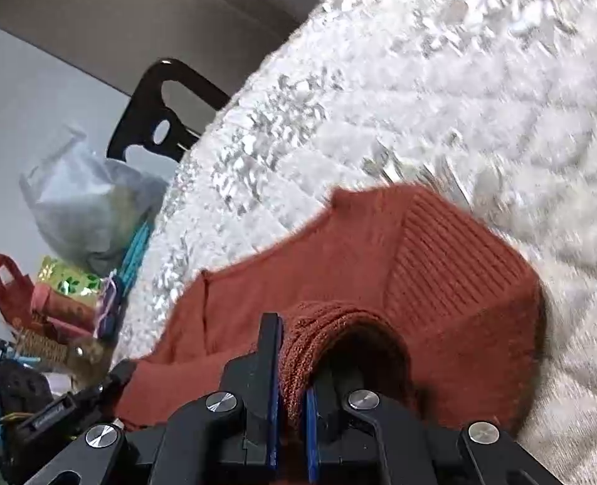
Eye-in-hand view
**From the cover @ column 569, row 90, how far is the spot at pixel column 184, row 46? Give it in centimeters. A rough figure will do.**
117cm

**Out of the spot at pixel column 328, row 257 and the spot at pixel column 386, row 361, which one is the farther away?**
the spot at pixel column 328, row 257

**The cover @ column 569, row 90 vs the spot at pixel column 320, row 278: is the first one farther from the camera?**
no

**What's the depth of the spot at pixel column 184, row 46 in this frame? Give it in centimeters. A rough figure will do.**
105cm

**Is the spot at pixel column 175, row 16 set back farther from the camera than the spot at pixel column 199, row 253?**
yes

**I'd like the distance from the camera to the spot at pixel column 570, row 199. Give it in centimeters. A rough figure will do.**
12cm

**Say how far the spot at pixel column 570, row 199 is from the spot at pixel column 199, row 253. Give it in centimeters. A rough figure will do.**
38cm

